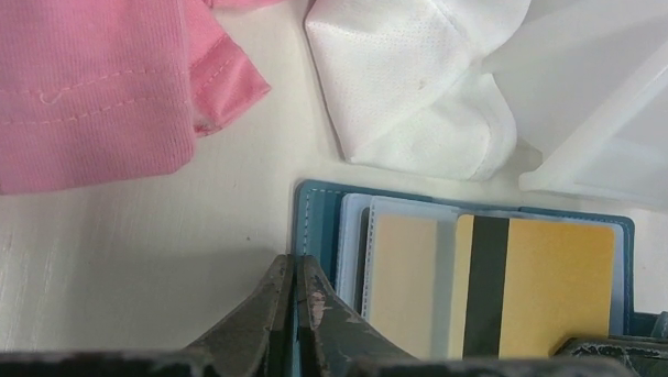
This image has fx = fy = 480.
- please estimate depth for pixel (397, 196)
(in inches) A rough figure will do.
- 7 inches or so.
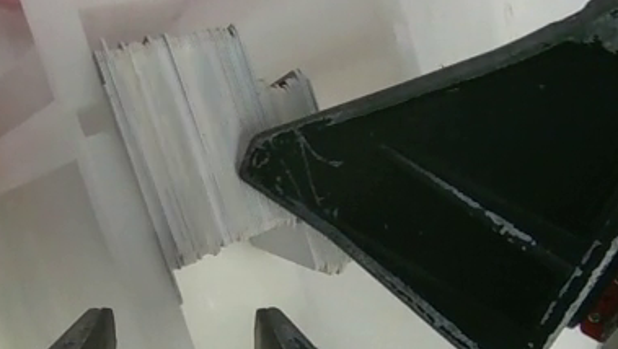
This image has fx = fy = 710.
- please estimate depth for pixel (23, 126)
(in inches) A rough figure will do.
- 7 inches or so.
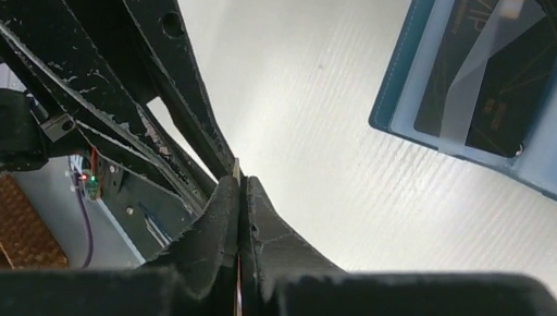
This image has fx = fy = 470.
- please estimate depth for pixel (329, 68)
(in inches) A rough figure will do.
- 13 inches or so.
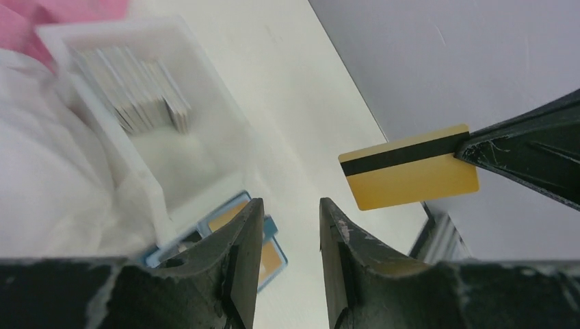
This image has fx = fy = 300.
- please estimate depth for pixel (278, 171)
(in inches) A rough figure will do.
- 16 inches or so.
